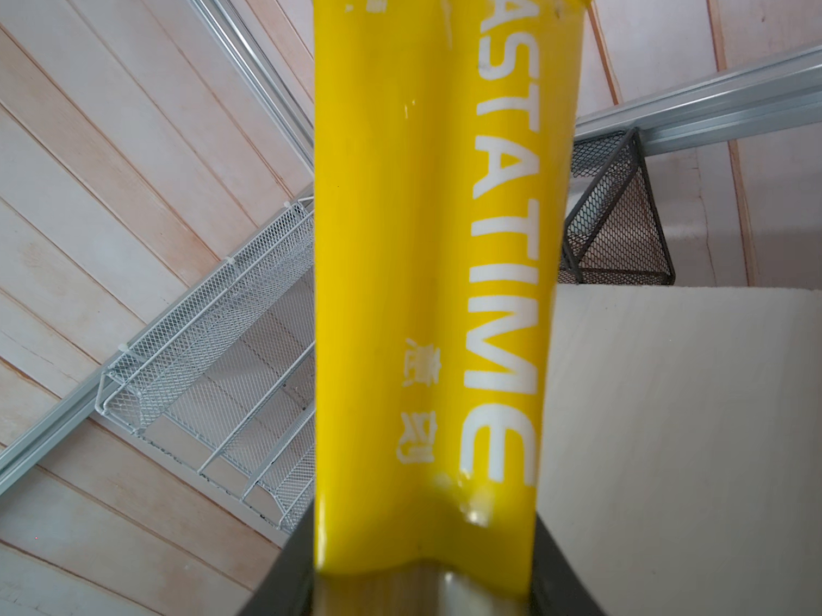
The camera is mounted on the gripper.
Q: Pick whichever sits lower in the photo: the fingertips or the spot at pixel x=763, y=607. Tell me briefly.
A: The spot at pixel x=763, y=607 is lower in the photo.
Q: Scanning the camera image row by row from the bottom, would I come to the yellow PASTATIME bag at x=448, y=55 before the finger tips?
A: No.
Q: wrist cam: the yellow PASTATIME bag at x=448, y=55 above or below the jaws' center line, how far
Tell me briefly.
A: Around 93 millimeters up, I think.
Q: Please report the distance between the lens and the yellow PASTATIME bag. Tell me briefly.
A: Estimated at 62 millimeters.
